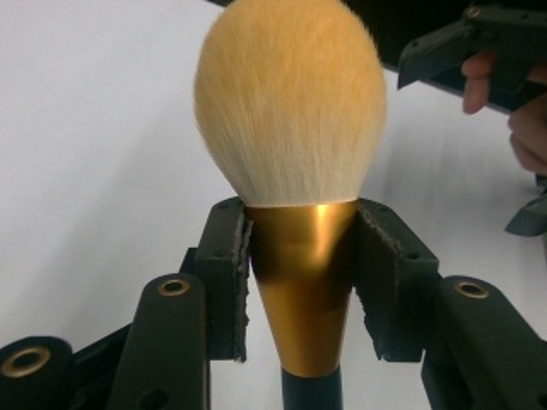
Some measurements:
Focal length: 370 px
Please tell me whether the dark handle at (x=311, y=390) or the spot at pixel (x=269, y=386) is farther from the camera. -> the spot at pixel (x=269, y=386)
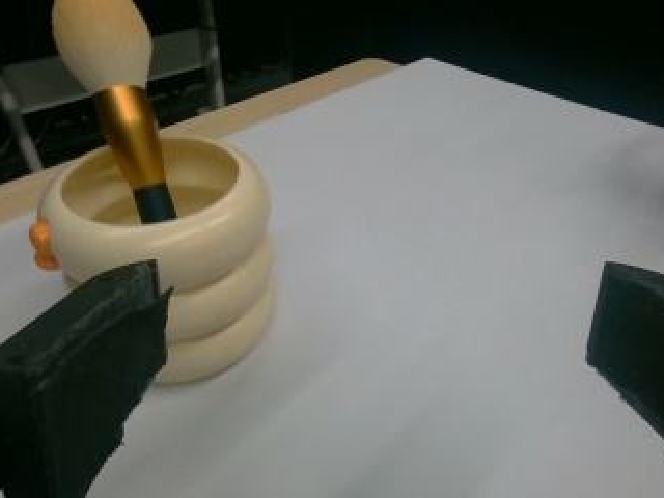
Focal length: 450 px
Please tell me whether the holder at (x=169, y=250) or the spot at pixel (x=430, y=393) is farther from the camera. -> the spot at pixel (x=430, y=393)
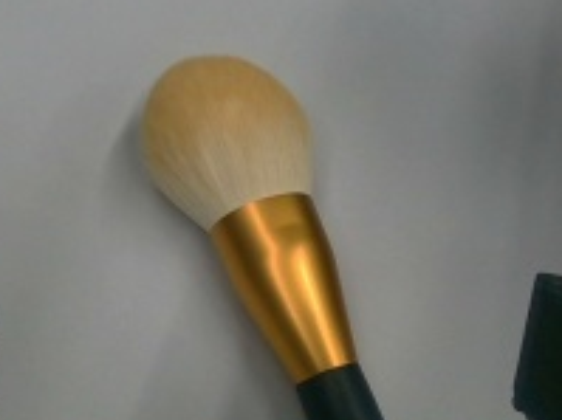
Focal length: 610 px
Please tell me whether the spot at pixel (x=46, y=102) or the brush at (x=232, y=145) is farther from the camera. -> the spot at pixel (x=46, y=102)
